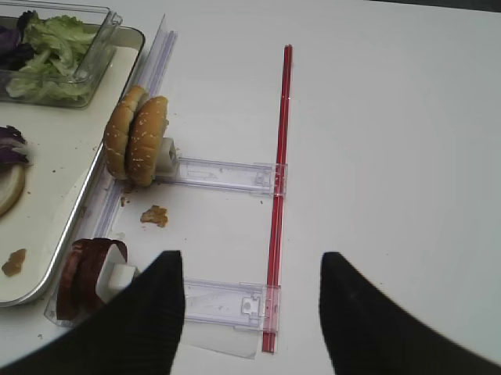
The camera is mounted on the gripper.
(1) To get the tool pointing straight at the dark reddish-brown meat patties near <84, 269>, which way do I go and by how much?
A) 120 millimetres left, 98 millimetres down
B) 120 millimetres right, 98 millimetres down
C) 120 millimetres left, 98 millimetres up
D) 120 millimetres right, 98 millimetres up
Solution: A)
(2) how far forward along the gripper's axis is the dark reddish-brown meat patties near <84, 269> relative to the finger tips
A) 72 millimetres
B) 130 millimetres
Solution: B)
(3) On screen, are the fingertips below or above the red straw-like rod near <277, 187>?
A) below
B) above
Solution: A)
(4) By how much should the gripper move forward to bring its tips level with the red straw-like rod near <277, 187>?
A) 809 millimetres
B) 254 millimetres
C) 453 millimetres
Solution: B)
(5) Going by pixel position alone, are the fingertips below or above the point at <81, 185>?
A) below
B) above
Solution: A)
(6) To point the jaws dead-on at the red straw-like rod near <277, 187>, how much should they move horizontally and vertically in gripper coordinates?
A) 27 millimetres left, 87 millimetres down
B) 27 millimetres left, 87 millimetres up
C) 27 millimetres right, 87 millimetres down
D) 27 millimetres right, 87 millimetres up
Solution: C)
